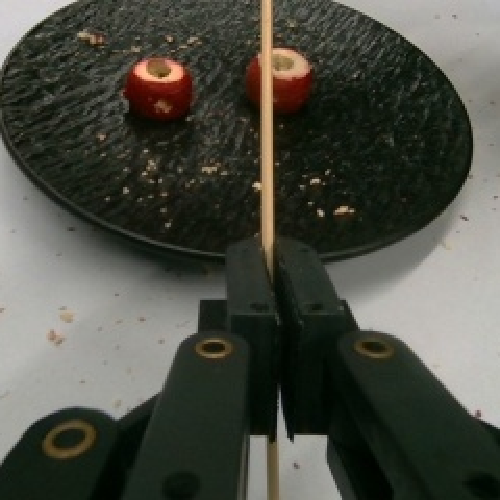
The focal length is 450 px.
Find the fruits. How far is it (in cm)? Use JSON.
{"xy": [157, 88], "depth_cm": 19.1}
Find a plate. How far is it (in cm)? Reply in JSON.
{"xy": [363, 157], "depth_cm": 19.6}
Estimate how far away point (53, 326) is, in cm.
14.8
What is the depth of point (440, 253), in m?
0.183
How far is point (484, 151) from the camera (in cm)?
22.8
